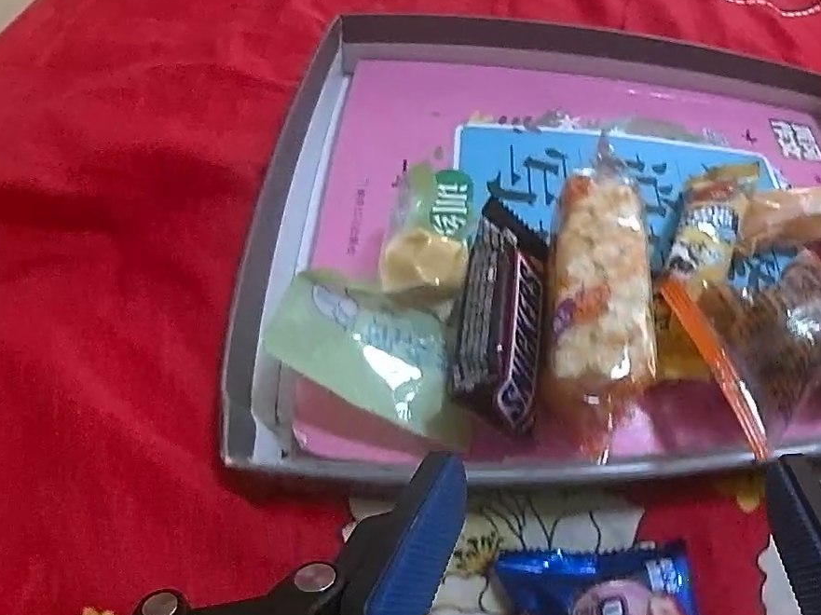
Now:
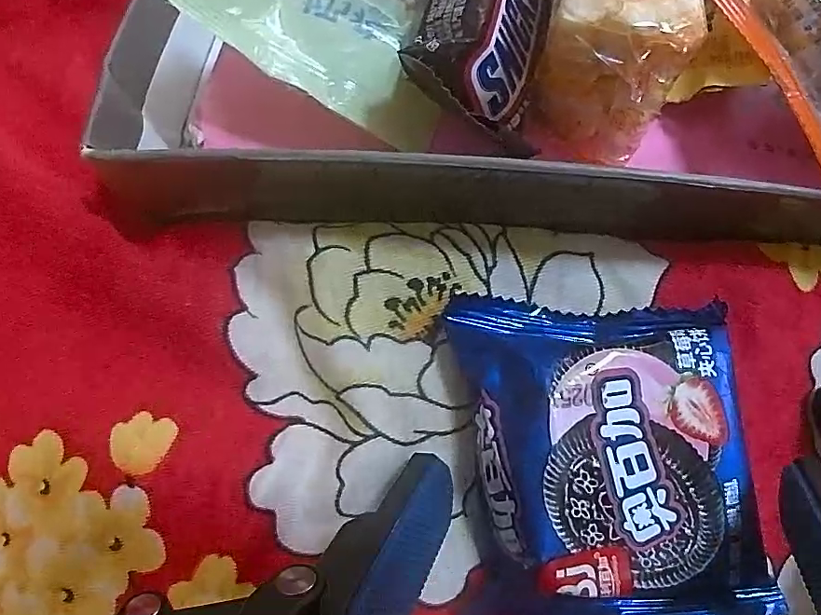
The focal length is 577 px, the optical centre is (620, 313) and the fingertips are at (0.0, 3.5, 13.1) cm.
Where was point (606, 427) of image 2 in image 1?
out of view
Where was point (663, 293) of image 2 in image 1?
[641, 533]
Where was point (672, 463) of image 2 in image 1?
out of view
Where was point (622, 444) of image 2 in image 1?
out of view
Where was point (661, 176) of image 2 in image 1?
[631, 471]
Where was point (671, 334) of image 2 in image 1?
[647, 566]
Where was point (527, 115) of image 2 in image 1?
[538, 413]
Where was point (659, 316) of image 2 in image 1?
[639, 552]
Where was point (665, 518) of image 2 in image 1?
out of view
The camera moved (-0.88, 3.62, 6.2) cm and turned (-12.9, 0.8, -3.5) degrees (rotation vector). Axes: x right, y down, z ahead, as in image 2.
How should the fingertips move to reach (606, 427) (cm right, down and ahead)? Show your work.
Match in image 1: out of view, so can't triangulate
Depth by eye ≈ 11.1 cm
Right of the camera = (x - centre x) · depth / focal length = (606 - 620) · 11.1 / 577 = -0.3 cm
Down from the camera = (y - centre y) · depth / focal length = (427 - 313) · 11.1 / 577 = 2.2 cm
Offset = (right, down, depth) - fingertips = (-0.3, 2.2, 11.1) - (0.0, 3.5, 13.1) = (-0.3, -1.3, -2.0) cm
Between the fingers? maybe
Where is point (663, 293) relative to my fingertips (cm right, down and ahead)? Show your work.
Match in image 1: (641, 533)
Lens distortion: too large to triangulate
Depth by eye ≈ 13.9 cm
Right of the camera = (x - centre x) · depth / focal length = (663 - 620) · 13.9 / 577 = 1.0 cm
Down from the camera = (y - centre y) · depth / focal length = (293 - 313) · 13.9 / 577 = -0.5 cm
Offset = (right, down, depth) - fingertips = (1.0, -0.5, 13.9) - (0.0, 3.5, 13.1) = (1.0, -4.0, 0.8) cm
Between the fingers? no
